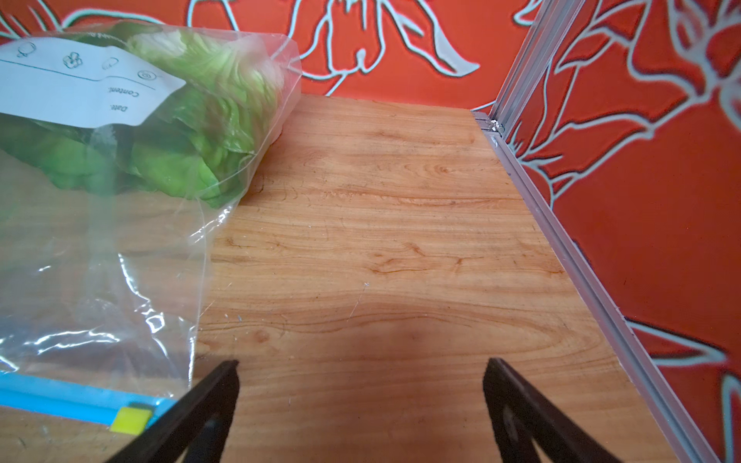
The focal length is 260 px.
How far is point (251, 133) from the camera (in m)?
0.211
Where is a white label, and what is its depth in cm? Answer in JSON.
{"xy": [70, 82], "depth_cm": 16.5}
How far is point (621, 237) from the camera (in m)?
0.270
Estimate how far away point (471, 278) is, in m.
0.223
